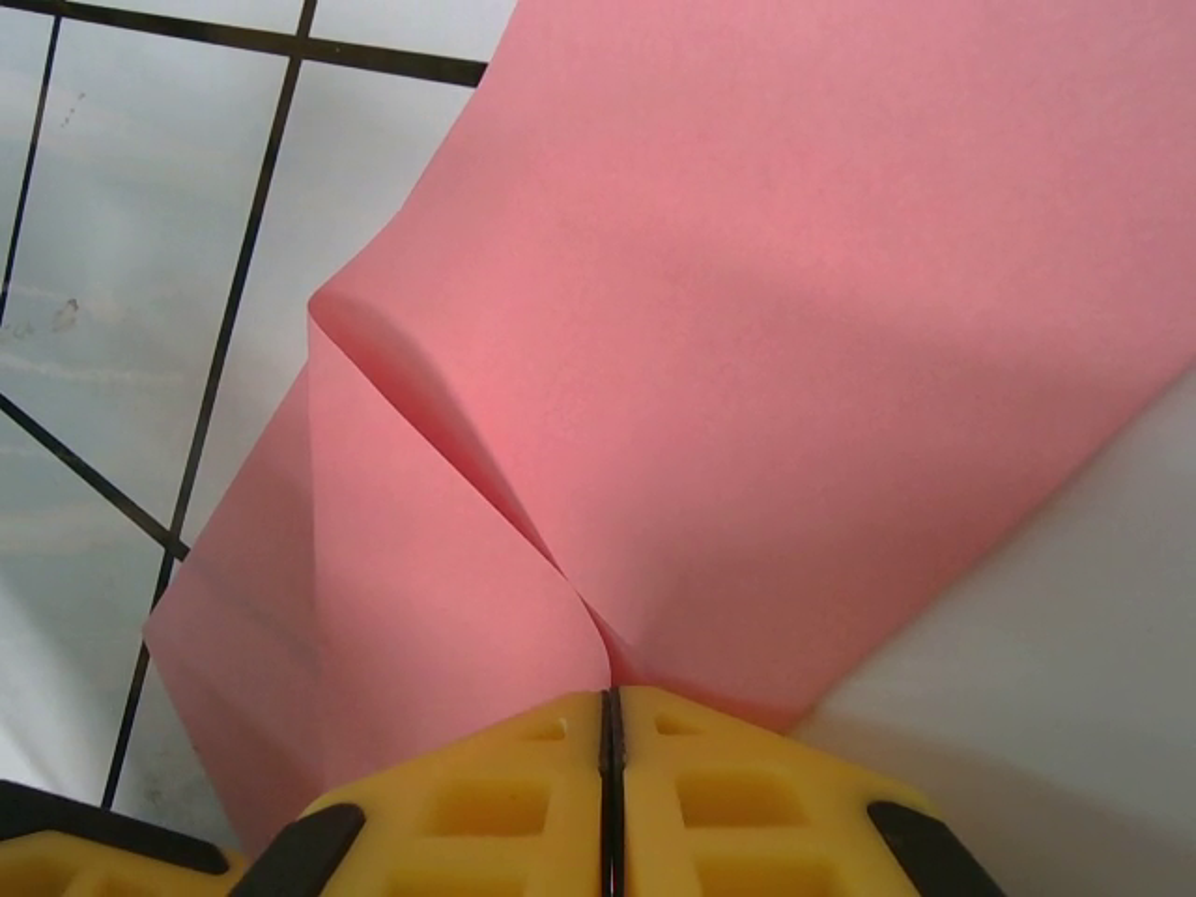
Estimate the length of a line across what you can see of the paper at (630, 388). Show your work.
Real size ≈ 11.5 cm
Edge pixels: (311, 388), (1159, 388)
Size in the image = 1159 - 311 = 848 px
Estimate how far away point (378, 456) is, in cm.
11.6
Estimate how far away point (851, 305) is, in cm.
8.2
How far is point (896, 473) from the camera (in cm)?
7.9
